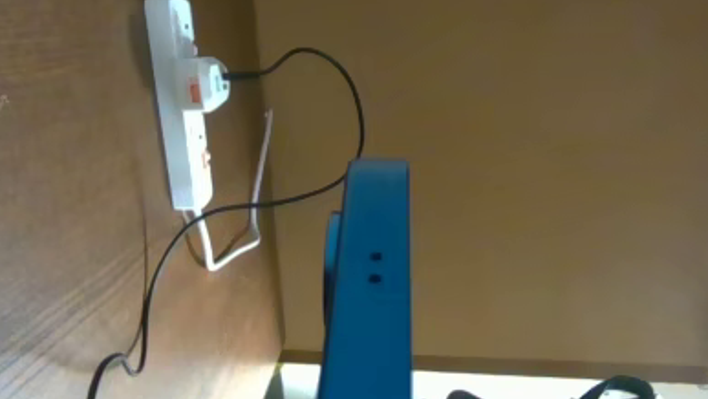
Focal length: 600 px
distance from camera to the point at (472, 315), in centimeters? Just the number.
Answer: 102.0
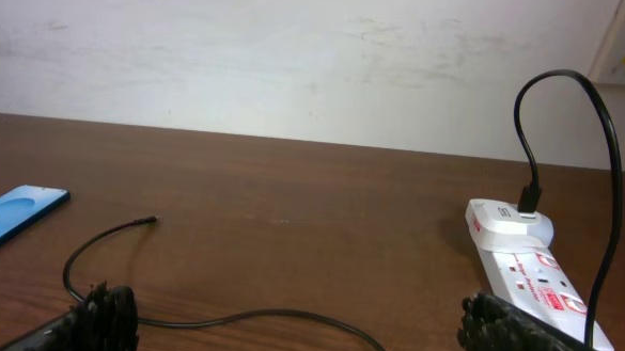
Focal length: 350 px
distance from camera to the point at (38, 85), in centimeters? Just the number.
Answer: 65.3
